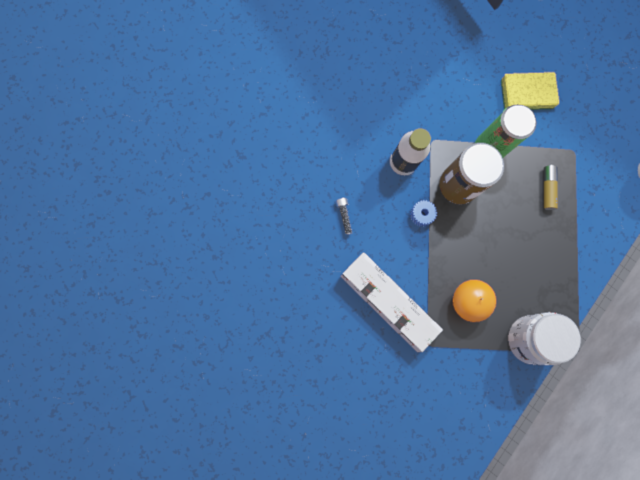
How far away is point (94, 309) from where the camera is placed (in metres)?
0.998

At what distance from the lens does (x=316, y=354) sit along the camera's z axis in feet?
3.324

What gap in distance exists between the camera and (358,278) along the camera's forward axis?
1.001 meters

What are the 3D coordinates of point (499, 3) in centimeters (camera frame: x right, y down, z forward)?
(28.1, -37.0, 103.4)

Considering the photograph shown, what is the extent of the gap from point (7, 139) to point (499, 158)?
29.60 inches

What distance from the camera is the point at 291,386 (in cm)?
100.2

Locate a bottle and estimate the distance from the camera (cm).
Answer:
(410,151), 97.9 cm

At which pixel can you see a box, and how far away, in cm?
(391,303), 99.9 cm

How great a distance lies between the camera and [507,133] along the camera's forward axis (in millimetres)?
958

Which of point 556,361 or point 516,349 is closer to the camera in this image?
point 556,361

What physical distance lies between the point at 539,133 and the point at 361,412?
1.785ft

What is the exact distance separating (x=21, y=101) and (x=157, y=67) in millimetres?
218

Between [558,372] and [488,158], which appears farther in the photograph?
[558,372]

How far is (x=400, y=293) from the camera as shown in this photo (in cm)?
100.3

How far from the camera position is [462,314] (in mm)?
1002

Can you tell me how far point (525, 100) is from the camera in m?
1.086

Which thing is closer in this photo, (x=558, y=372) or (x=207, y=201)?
(x=207, y=201)

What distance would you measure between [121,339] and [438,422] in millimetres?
497

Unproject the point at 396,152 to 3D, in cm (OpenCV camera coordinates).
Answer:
(11.8, -13.5, 102.2)
